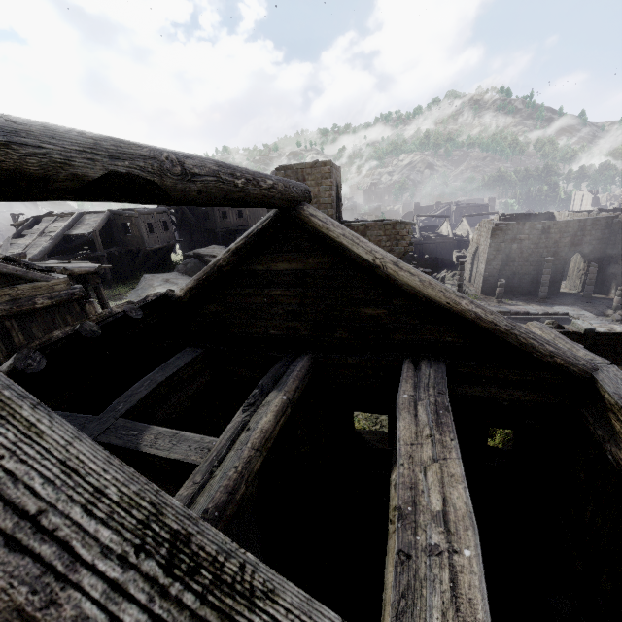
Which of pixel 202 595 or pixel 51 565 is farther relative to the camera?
pixel 202 595

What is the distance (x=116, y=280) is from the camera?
2622 cm

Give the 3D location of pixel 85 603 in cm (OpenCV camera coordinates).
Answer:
(-39, 50, 54)

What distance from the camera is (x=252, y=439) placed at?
3.64 metres

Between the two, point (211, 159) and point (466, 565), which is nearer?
point (466, 565)

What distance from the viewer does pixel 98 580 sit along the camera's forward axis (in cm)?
56

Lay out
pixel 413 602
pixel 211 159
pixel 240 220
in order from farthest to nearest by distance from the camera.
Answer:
pixel 240 220 > pixel 211 159 > pixel 413 602

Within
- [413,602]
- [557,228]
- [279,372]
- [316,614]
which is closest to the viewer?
[316,614]

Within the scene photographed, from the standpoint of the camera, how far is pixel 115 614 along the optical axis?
0.54 meters

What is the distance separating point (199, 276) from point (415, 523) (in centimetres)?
485

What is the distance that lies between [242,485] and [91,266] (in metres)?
16.0

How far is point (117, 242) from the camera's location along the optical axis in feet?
84.9

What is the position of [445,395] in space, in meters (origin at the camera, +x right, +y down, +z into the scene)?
(1.72, 1.08, 3.98)

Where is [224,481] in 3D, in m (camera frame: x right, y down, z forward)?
(-0.87, 1.72, 3.13)

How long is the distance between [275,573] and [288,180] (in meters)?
4.53

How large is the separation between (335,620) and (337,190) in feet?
91.1

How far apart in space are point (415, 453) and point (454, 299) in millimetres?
2354

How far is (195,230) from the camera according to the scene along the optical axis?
36.4m

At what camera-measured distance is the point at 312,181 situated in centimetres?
2306

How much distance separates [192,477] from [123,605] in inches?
119

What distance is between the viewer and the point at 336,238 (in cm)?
478

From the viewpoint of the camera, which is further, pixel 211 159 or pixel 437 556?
pixel 211 159

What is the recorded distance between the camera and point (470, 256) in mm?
34500
